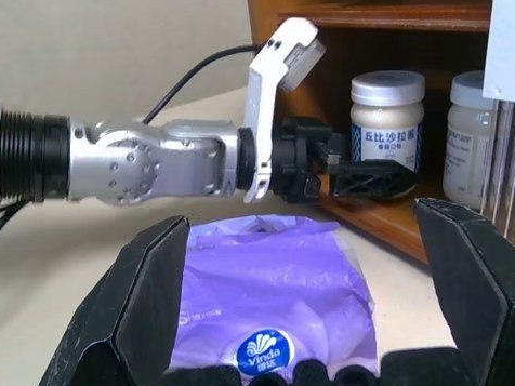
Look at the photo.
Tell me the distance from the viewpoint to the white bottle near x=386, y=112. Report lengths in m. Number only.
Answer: 0.308
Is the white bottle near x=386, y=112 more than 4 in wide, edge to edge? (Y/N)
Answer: N
